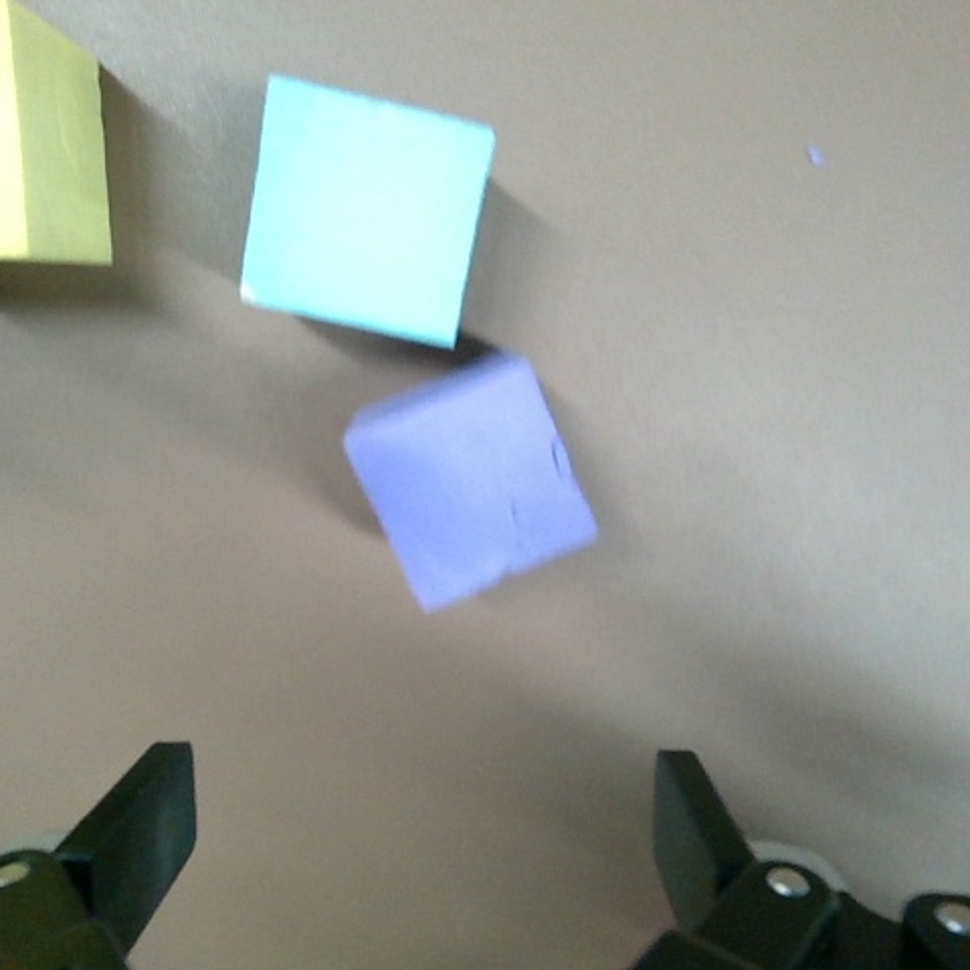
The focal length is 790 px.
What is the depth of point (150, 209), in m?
0.264
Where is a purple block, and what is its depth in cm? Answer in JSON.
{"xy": [461, 465], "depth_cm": 23.2}
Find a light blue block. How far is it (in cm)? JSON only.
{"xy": [368, 186], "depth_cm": 21.2}
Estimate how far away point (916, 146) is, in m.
0.276
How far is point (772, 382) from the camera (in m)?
0.294
